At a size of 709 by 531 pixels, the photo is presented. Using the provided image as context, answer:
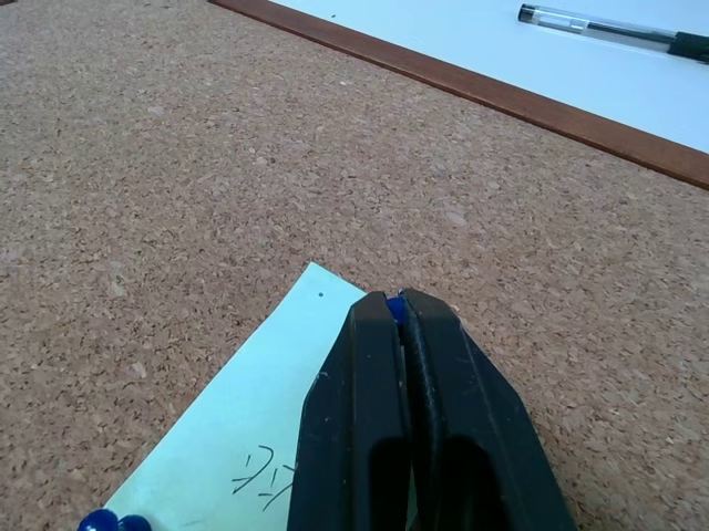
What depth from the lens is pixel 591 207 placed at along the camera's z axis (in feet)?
0.444

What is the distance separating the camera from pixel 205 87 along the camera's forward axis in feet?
0.575

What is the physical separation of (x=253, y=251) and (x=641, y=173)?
0.434 ft

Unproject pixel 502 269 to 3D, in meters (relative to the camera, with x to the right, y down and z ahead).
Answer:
(0.042, 0.000, 0.119)

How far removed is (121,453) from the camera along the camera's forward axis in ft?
0.288

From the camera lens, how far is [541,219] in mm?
131

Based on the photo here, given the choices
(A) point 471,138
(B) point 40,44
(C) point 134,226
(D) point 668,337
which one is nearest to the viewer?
(D) point 668,337

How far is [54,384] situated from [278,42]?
6.81 inches

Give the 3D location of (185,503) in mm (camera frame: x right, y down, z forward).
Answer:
(-31, 45, 82)

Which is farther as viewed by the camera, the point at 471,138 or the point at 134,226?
the point at 471,138

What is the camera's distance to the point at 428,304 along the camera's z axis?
0.295 ft

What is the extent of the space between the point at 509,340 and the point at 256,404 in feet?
0.201

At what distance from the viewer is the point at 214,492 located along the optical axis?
83 mm

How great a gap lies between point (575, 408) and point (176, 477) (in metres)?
0.085

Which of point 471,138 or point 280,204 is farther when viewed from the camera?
point 471,138

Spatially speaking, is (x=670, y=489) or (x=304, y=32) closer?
(x=670, y=489)

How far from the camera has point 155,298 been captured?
111mm

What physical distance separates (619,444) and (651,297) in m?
0.045

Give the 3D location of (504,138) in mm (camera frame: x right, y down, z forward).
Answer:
(57, -47, 157)

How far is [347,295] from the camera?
0.368ft

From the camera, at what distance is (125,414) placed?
0.305ft

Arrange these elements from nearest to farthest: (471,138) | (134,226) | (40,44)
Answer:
(134,226) → (471,138) → (40,44)
